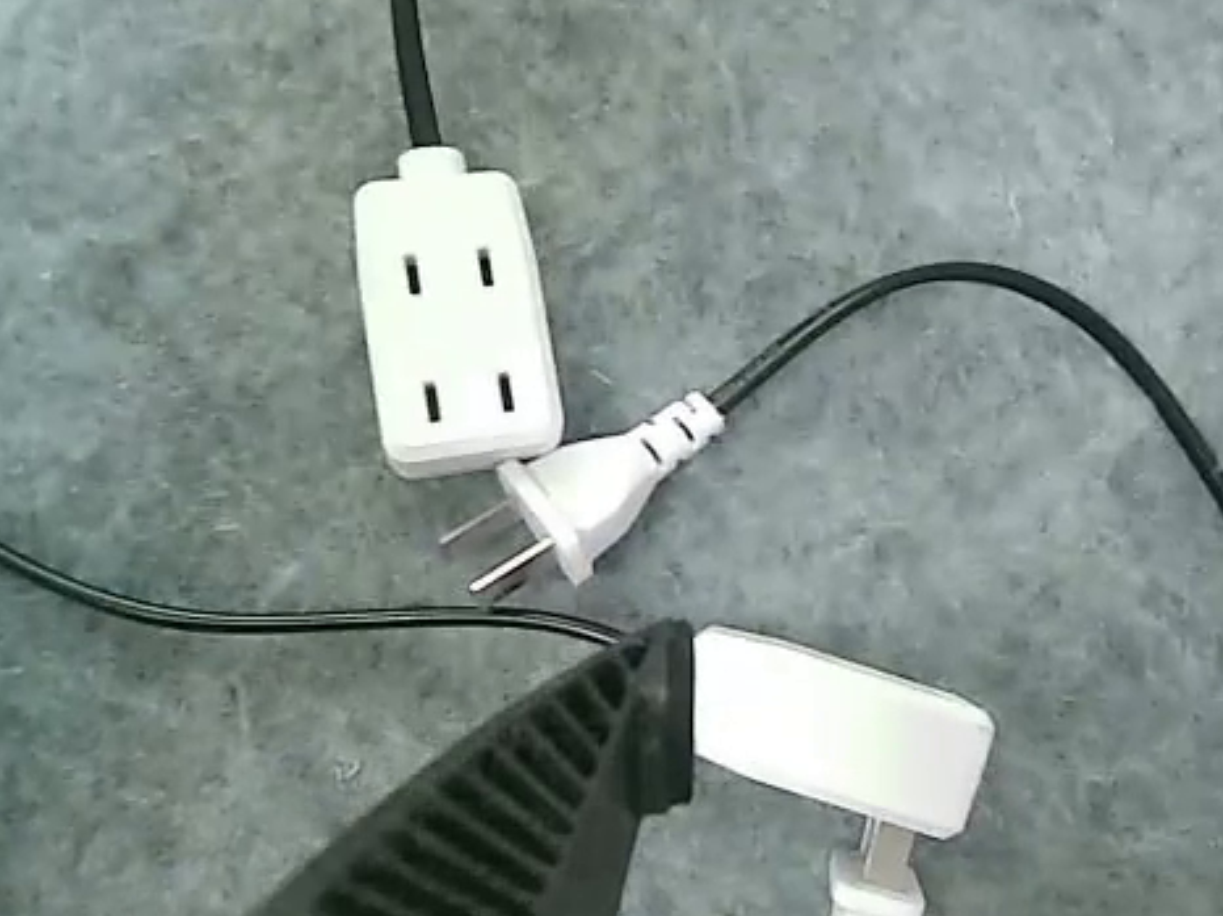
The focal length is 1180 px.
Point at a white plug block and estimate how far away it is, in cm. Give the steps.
Location: (444, 253)
Edge pixels: (426, 147), (479, 468)
Apparent size = sqrt((479 - 426)^2 + (468 - 147)^2) = 325 px
Physical size ≈ 5.9 cm
Distance = focal length * physical size / apparent size = 1180 * 5.9 / 325 = 21.4 cm
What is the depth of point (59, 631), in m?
0.21
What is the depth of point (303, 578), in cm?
21.1
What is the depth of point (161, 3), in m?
0.23
